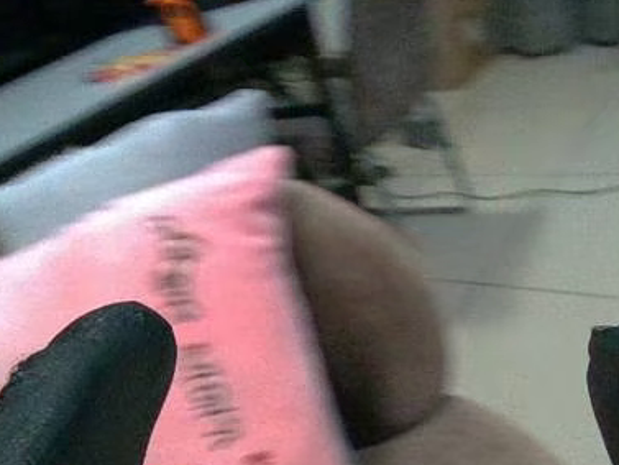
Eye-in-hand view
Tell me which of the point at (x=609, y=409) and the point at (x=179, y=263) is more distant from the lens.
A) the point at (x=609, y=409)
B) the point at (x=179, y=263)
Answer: B) the point at (x=179, y=263)
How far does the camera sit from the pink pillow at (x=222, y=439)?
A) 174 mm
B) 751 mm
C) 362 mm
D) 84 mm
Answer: C) 362 mm
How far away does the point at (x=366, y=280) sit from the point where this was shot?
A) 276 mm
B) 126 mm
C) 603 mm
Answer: C) 603 mm
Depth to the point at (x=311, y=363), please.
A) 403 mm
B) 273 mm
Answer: A) 403 mm
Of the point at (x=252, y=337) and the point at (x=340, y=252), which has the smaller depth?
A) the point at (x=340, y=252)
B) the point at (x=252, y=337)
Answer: B) the point at (x=252, y=337)
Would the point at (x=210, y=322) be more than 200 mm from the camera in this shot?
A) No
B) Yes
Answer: B) Yes
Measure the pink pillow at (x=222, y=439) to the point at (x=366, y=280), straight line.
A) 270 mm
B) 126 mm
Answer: A) 270 mm
